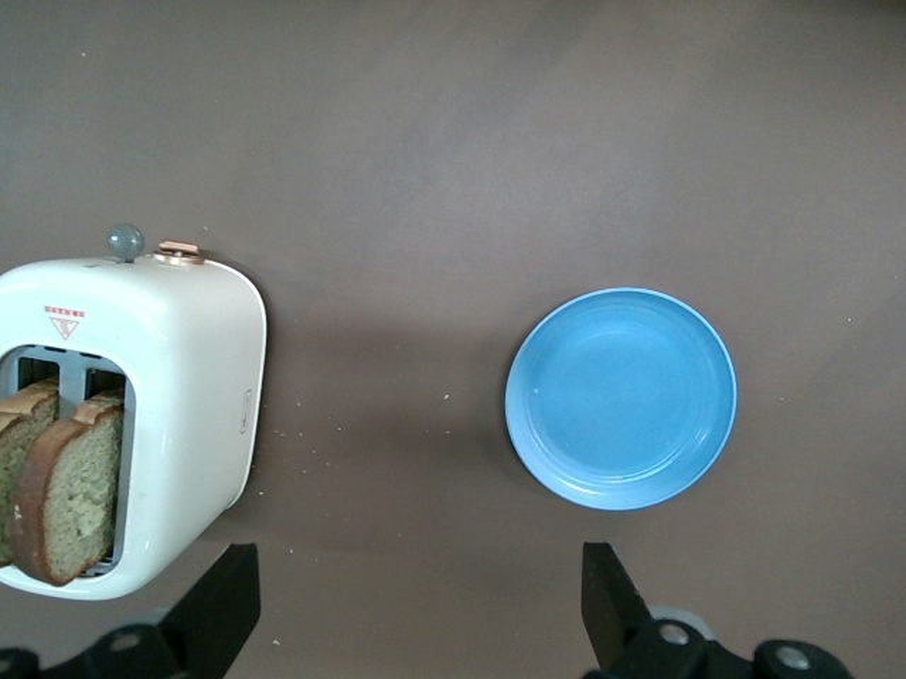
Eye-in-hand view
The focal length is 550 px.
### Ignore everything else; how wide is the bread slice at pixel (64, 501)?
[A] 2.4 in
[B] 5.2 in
[A]

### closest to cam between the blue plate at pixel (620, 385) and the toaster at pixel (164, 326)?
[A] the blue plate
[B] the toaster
[B]

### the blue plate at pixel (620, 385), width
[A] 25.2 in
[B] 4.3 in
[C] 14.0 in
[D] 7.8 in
[D]

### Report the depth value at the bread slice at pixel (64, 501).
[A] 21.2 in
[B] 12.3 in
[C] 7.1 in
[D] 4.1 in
[B]

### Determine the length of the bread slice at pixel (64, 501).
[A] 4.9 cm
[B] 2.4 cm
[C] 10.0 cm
[C]

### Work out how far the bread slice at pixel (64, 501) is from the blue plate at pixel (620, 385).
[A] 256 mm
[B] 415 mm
[B]

